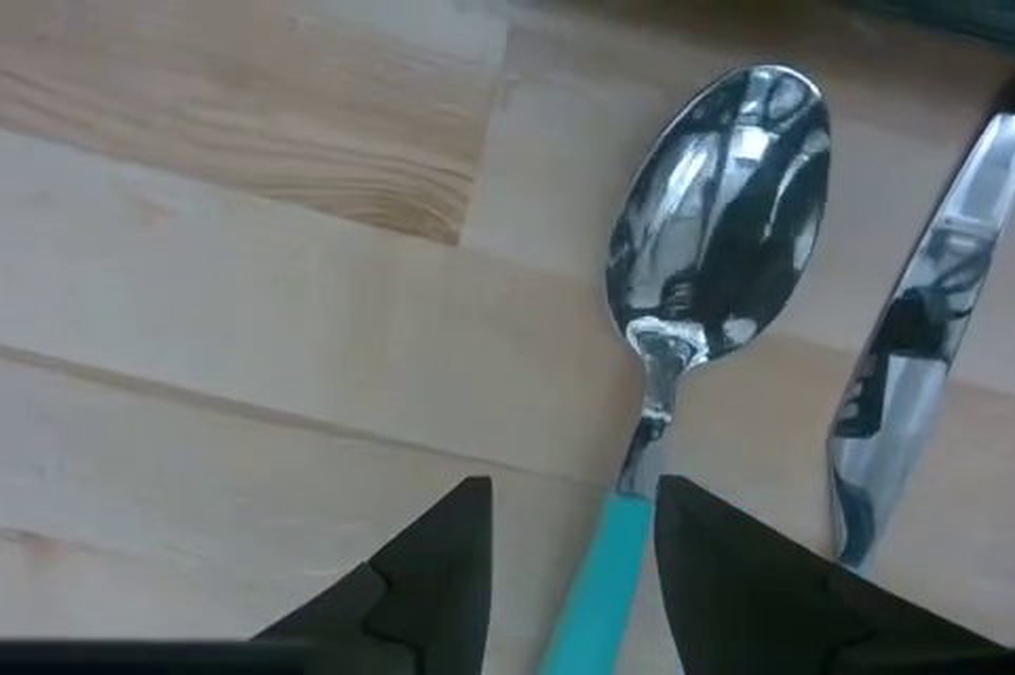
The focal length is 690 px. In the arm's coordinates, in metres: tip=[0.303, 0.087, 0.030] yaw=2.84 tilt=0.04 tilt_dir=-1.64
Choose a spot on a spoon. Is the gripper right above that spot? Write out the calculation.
Spoon: at (720, 220)
Where the gripper would land: (561, 408)
Offset right in the picture ~ 0.027 m
Offset up in the picture ~ 0.041 m
Picture right, in the arm's axes = (cos(yaw), sin(yaw)) = (cos(2.84), sin(2.84)) = (-0.955, 0.297)
Picture up, in the arm's axes = (-sin(yaw), cos(yaw)) = (-0.297, -0.955)
Move = offset right * picture right + offset up * picture up = 0.027 * (-0.955, 0.297) + 0.041 * (-0.297, -0.955) = (-0.038, -0.031) m
New position = tip + move = (0.303, 0.087) + (-0.038, -0.031) = (0.265, 0.056) m
Distance to move = sqrt((-0.038)**2 + (-0.031)**2) = 0.049 m
Lined up (within 0.02 m)? 0.049 >= 0.02, so no
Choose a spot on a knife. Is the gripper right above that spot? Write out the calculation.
Knife: at (893, 397)
Where the gripper would land: (561, 408)
Offset right in the picture ~ 0.073 m
Offset up in the picture ~ 0.002 m
Picture right, in the arm's axes = (cos(yaw), sin(yaw)) = (cos(2.84), sin(2.84)) = (-0.955, 0.297)
Picture up, in the arm's axes = (-sin(yaw), cos(yaw)) = (-0.297, -0.955)
Move = offset right * picture right + offset up * picture up = 0.073 * (-0.955, 0.297) + 0.002 * (-0.297, -0.955) = (-0.070, 0.020) m
New position = tip + move = (0.303, 0.087) + (-0.070, 0.020) = (0.233, 0.107) m
Distance to move = sqrt((-0.070)**2 + 0.020**2) = 0.073 m
Lined up (within 0.02 m)? 0.073 >= 0.02, so no
